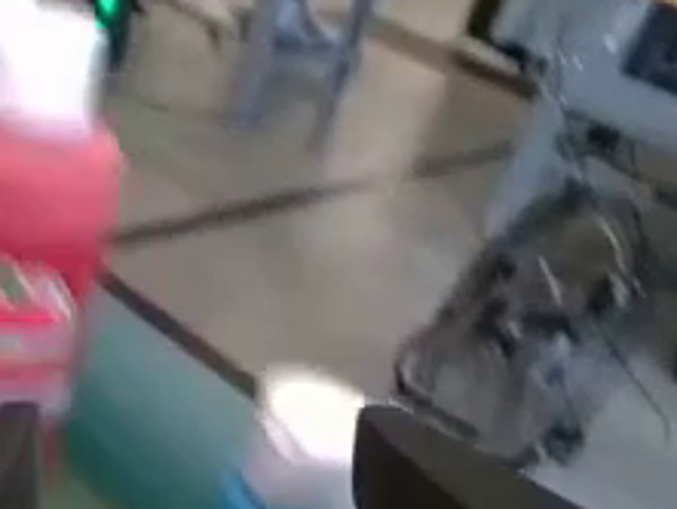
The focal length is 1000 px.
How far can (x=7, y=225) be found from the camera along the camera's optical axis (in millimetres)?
213

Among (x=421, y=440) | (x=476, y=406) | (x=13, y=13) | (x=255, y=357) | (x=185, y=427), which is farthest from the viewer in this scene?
(x=255, y=357)

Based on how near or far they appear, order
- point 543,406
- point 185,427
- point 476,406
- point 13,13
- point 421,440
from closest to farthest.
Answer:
1. point 421,440
2. point 13,13
3. point 185,427
4. point 543,406
5. point 476,406

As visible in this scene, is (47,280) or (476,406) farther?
(476,406)

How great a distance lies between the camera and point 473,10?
549.6 cm

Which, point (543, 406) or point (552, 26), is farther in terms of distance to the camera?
point (552, 26)

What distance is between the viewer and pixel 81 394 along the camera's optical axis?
0.316 metres

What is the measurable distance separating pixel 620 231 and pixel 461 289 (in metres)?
0.375

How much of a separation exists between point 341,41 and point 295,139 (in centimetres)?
53.7

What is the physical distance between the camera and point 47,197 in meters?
0.214

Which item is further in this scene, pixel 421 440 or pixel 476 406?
pixel 476 406

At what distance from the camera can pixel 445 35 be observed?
5.442m

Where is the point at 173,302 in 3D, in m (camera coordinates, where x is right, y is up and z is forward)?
(-0.366, -0.104, 2.172)

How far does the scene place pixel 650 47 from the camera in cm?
301.1

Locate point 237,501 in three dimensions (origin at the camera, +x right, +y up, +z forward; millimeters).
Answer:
(-24, -57, 229)

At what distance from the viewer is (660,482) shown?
2139mm

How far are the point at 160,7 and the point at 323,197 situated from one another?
138.0 cm

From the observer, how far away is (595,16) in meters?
3.053

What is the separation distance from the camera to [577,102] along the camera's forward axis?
297.7 cm

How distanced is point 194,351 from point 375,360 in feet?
1.401

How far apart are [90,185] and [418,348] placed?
6.216 ft

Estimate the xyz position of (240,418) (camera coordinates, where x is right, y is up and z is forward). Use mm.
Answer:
(-29, -47, 285)

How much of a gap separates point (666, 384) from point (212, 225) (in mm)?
1144
